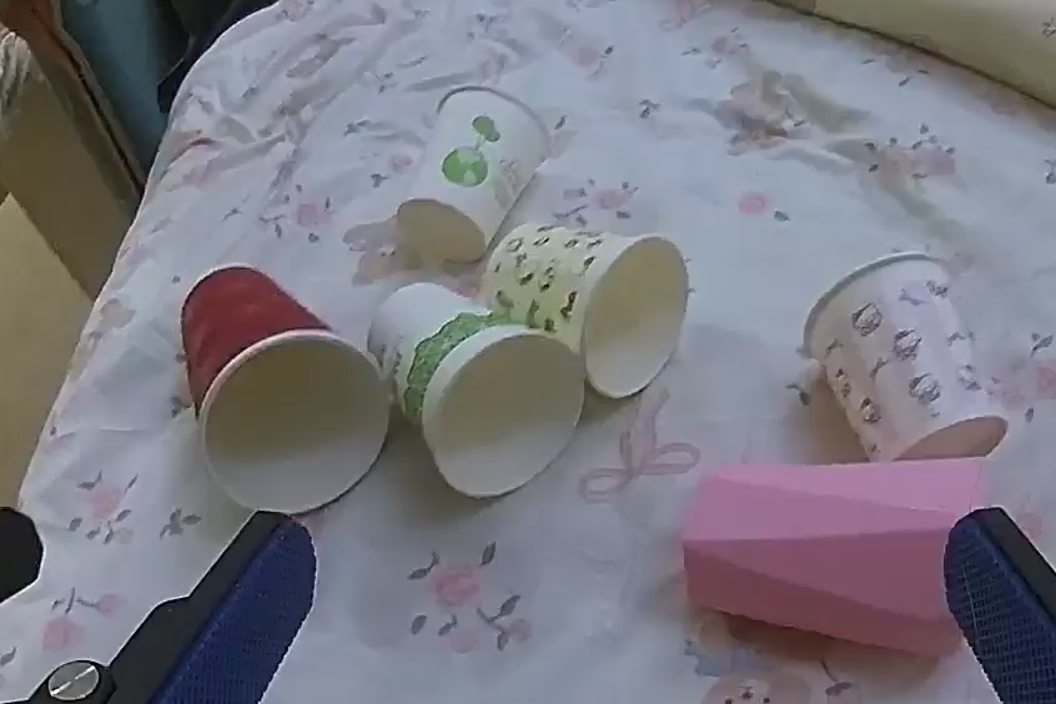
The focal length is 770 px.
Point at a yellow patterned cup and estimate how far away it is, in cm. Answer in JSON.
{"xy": [591, 297], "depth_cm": 30.3}
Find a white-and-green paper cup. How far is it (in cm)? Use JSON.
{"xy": [473, 378], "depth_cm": 28.4}
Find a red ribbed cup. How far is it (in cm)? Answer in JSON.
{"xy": [273, 378], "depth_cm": 28.8}
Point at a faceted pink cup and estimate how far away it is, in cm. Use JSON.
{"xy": [828, 568], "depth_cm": 22.3}
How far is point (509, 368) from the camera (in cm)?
29.3
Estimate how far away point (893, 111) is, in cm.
43.9
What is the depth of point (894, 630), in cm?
21.7
